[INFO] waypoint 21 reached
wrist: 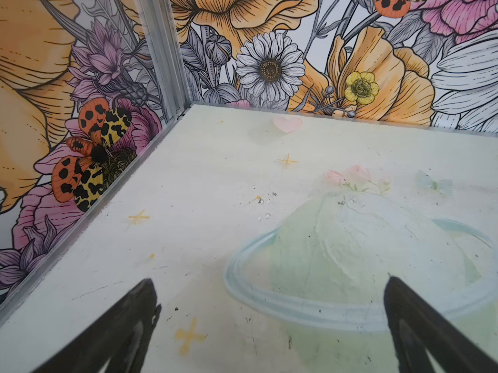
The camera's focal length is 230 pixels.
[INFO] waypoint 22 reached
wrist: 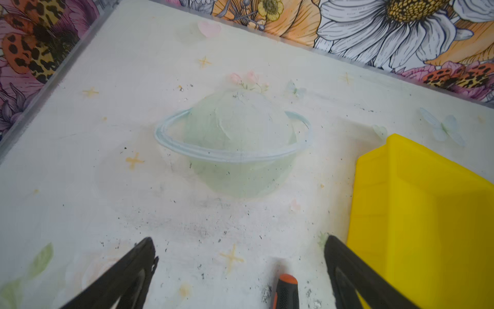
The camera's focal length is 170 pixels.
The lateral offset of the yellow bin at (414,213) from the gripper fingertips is 0.299 m to the right.
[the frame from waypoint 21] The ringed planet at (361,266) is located 0.163 m from the end effector's fingertips.
